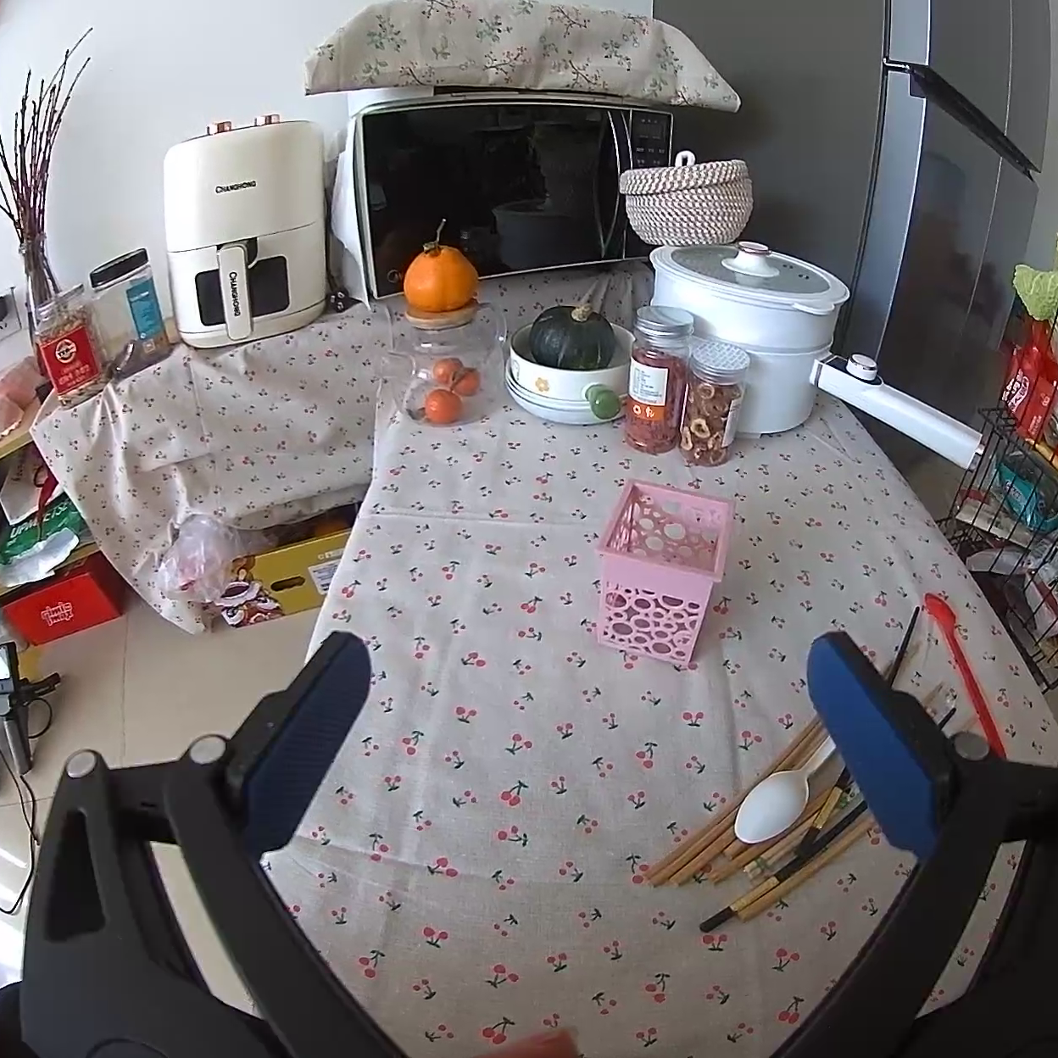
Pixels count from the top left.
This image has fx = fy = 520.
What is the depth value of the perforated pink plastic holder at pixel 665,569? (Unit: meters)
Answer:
0.298 m or so.
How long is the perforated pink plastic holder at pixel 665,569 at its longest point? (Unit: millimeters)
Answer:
It measures roughly 121 mm.
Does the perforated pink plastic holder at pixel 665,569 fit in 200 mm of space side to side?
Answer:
yes
